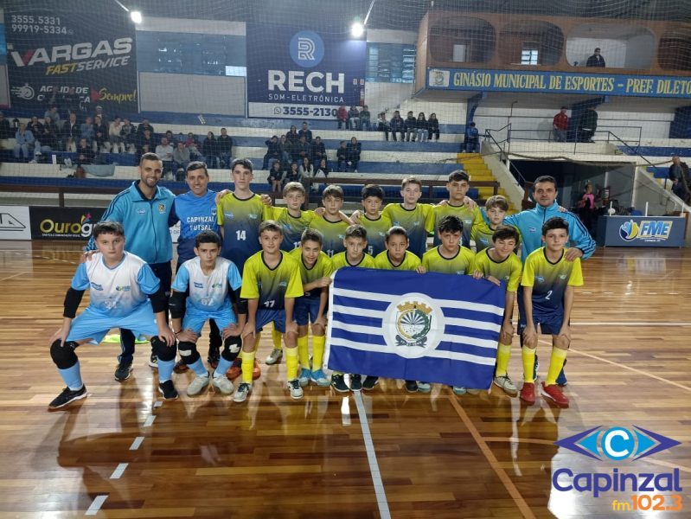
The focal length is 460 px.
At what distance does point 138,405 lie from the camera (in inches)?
136

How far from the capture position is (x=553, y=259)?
3607mm

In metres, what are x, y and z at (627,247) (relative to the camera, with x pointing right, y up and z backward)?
(7.48, 0.31, -12.18)

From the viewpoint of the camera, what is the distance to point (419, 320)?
356 centimetres

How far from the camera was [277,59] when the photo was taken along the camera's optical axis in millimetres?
16078

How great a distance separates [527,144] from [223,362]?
14.9 meters

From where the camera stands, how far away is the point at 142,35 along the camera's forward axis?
1599 cm

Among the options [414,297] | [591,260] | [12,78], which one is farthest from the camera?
[12,78]

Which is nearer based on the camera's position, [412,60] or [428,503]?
[428,503]

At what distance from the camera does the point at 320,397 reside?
143 inches

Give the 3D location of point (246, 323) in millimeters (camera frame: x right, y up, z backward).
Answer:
(-774, -499, -3604)

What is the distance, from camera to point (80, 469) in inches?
106

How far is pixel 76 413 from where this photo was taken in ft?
10.9

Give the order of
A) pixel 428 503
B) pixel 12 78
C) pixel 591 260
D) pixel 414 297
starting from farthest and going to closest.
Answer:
pixel 12 78 → pixel 591 260 → pixel 414 297 → pixel 428 503

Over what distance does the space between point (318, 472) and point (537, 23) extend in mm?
17143

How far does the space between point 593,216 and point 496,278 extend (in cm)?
1072

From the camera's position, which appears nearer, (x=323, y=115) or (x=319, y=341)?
(x=319, y=341)

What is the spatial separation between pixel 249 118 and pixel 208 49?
109 inches

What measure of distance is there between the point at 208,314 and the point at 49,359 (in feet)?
6.05

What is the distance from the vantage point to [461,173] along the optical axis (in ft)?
13.7

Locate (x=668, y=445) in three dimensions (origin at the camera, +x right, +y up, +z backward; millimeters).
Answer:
(2153, -1238, -3062)

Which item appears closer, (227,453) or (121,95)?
(227,453)

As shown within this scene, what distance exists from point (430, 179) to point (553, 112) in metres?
6.26
